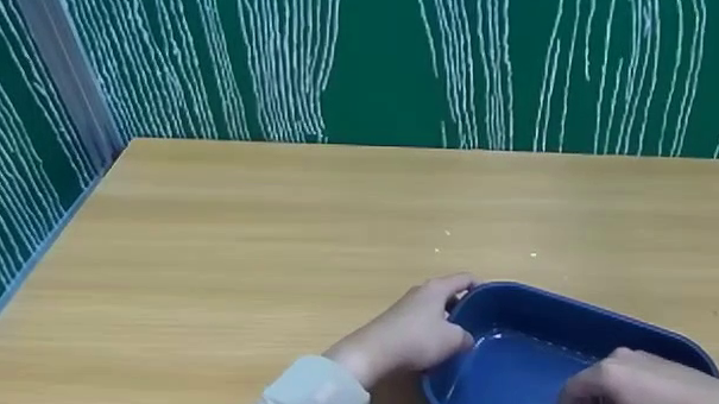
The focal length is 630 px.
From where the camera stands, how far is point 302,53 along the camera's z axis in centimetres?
84.6

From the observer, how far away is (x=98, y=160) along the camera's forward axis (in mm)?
978

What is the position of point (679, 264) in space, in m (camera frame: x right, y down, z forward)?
(0.371, 0.072, 0.680)

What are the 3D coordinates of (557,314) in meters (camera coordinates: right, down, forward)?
(0.188, 0.107, 0.576)

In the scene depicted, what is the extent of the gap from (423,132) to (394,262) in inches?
9.55

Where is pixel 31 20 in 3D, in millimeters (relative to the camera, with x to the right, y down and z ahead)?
(-394, -221, 850)

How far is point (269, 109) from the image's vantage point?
0.914 meters

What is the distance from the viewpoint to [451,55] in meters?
0.805

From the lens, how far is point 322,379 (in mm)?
477

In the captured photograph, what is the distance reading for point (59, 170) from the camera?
0.929 metres

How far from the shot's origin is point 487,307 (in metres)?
0.602

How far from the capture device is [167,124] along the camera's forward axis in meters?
0.960

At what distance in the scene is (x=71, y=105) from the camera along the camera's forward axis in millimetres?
923
